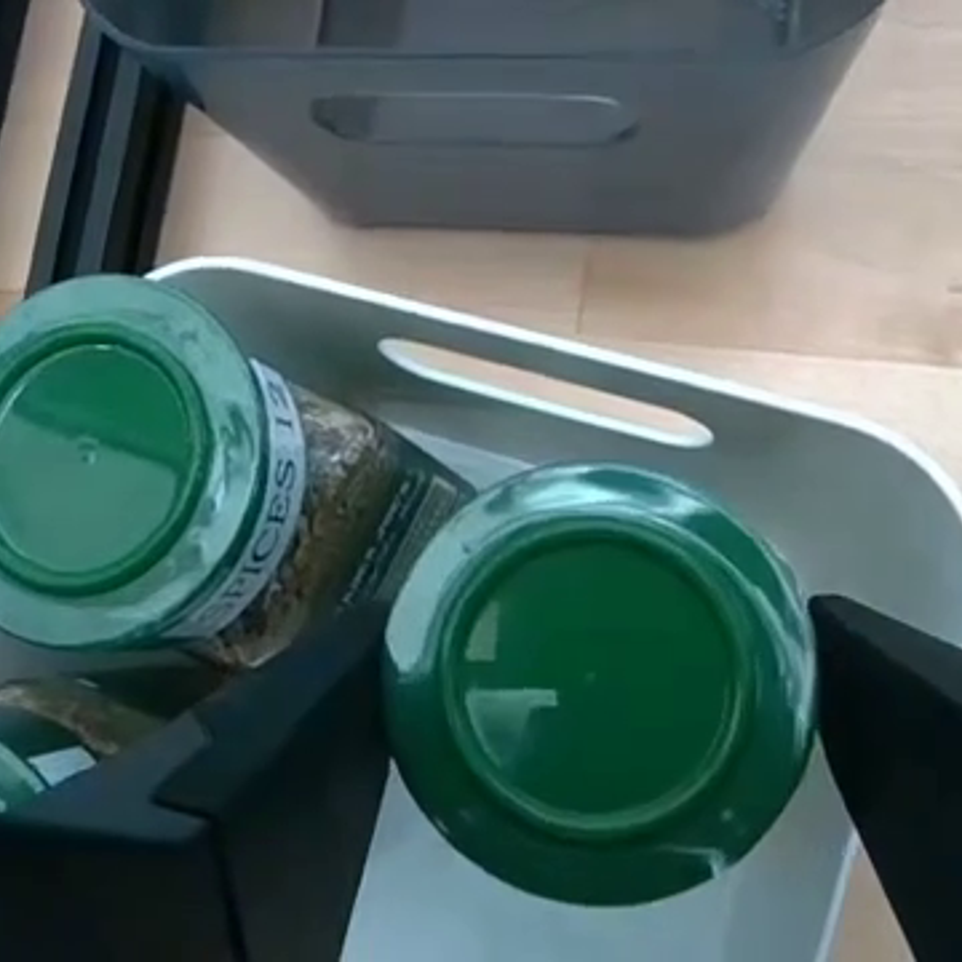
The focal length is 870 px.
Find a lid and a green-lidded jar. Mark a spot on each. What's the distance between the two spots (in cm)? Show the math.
Lid: at (94, 436), depth: about 10.0 cm
Green-lidded jar: at (599, 672), depth: about 8.4 cm
Offset in the image plane: about 6.2 cm
Depth offset = 10.0 - 8.4 = 1.6 cm
Straight-line distance = sqrt(offset in the image plane^2 + depth offset^2) = sqrt(6.2^2 + 1.6^2) = 6.4 cm
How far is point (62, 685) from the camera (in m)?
0.13
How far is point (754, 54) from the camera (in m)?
0.13
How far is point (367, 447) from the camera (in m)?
0.13
